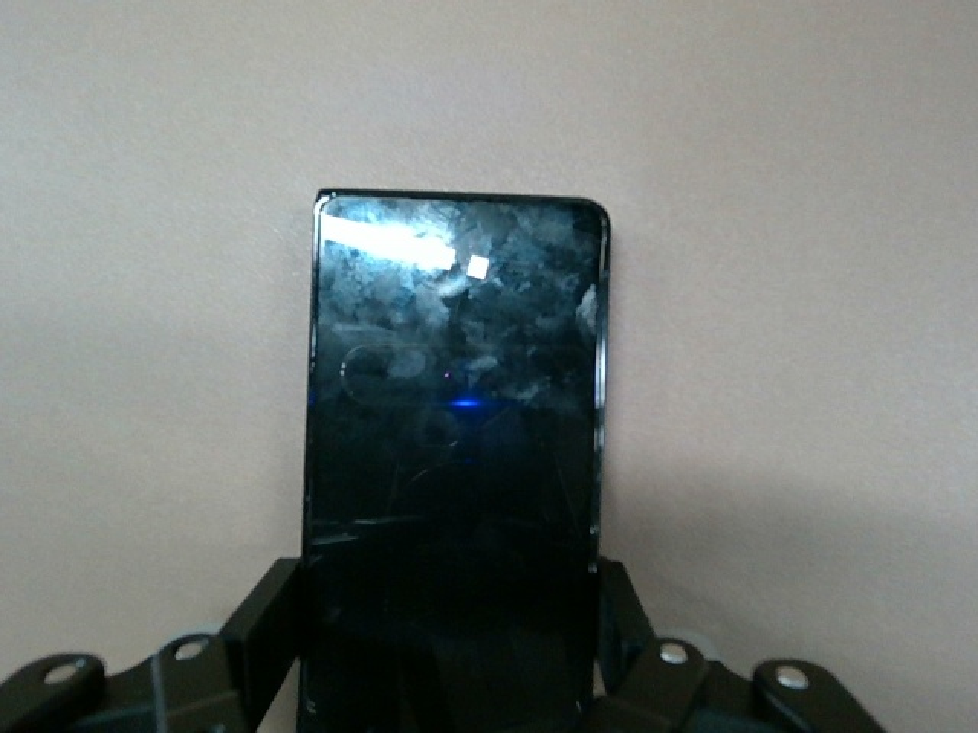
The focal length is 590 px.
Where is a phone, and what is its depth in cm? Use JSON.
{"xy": [460, 327], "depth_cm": 13.5}
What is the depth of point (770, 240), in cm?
15.1
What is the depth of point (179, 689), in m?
0.10
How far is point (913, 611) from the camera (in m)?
0.14
